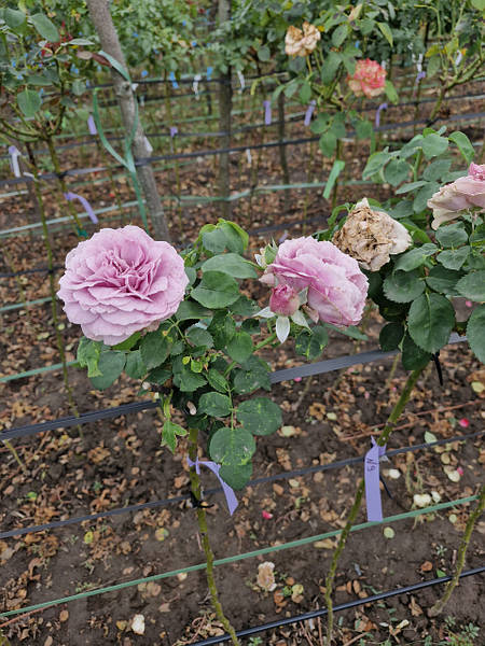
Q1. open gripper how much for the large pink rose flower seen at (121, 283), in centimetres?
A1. 9.4 centimetres

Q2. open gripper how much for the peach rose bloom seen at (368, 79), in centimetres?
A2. 6.5 centimetres

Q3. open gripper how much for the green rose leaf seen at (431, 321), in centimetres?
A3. 4.0 centimetres

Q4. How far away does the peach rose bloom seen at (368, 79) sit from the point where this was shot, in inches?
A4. 40.2 inches

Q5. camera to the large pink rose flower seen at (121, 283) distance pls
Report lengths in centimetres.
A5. 44.8 centimetres

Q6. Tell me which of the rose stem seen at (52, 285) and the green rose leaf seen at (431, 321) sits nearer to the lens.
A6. The green rose leaf

